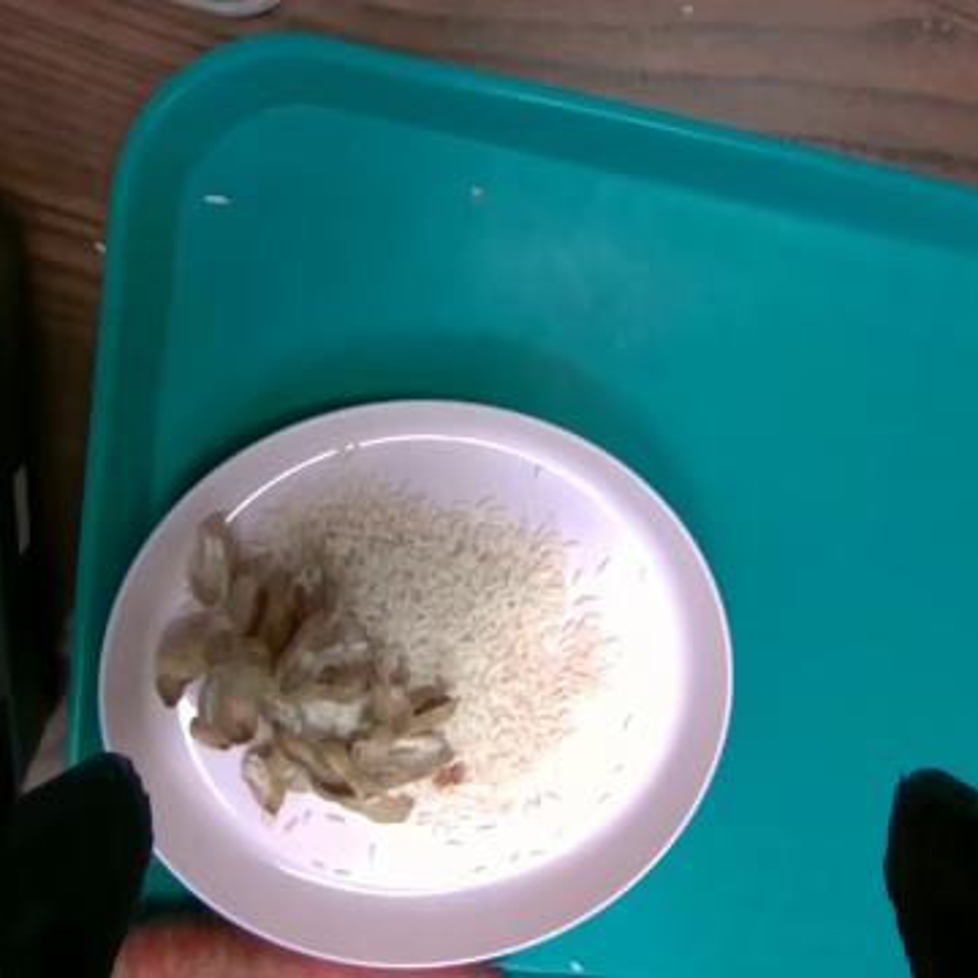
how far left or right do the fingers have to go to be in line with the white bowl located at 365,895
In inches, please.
2.0 in left
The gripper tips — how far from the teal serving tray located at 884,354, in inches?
around 8.7 in
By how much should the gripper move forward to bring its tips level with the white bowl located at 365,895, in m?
around 0.133 m
